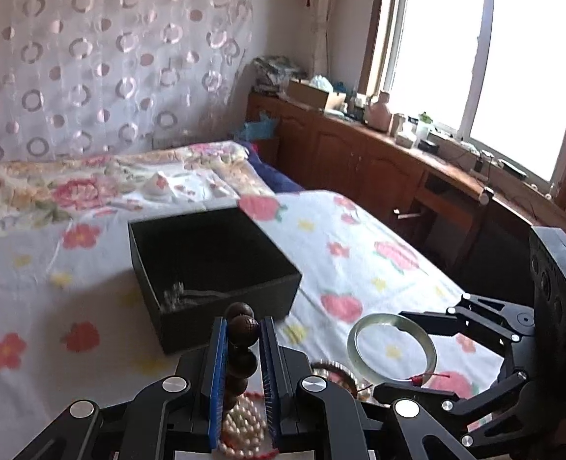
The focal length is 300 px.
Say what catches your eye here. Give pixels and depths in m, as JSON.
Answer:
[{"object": "bed", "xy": [23, 310], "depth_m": 0.205}]

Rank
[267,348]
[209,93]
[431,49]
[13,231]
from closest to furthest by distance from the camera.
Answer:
[267,348] → [13,231] → [431,49] → [209,93]

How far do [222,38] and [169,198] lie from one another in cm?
153.2

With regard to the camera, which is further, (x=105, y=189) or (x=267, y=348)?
(x=105, y=189)

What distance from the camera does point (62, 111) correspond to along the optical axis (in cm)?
143.3

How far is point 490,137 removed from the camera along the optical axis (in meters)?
1.390

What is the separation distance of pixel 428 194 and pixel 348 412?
141.6cm

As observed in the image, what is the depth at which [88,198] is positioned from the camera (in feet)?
2.886

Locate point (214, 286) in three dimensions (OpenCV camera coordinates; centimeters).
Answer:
(-6.9, 5.7, 29.7)

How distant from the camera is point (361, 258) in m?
0.410

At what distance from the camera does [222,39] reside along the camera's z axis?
1826 millimetres

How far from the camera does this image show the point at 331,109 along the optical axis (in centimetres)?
179.5

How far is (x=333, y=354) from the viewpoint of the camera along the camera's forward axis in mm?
261

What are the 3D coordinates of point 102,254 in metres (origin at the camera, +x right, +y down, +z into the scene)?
(-0.206, 0.026, 0.302)

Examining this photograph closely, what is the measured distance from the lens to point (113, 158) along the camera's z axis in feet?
3.861

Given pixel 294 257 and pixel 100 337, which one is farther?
pixel 294 257

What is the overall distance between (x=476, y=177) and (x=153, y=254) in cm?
159.8

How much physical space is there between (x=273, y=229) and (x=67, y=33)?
190.4 cm
